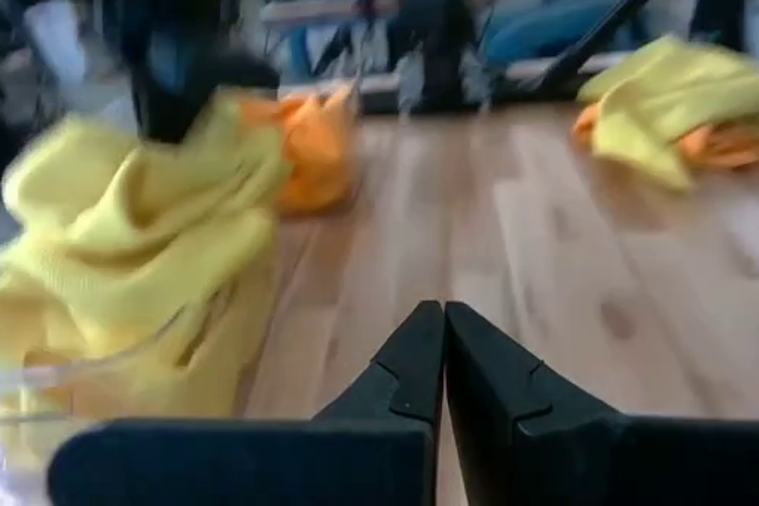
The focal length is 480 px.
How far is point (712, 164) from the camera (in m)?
0.456
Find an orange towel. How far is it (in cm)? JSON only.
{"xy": [314, 119], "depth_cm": 45.3}
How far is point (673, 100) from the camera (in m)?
0.461
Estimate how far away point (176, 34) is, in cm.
21.9
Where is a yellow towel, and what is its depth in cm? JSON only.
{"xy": [685, 87], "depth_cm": 46.9}
